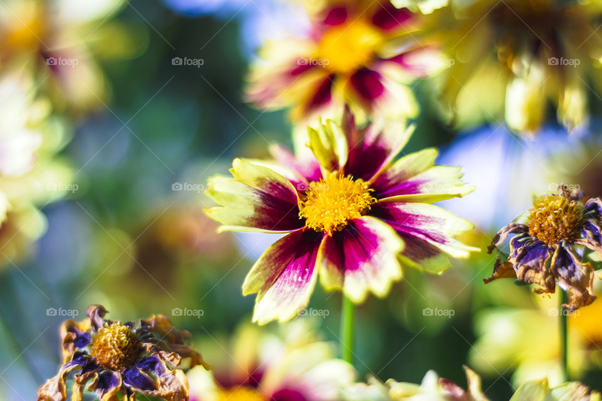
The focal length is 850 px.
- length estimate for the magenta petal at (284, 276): 0.019 m
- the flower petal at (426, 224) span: 0.021 m
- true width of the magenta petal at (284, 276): 0.011 m
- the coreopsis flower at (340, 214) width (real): 0.047 m
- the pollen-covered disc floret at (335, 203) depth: 0.162 m
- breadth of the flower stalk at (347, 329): 0.002 m
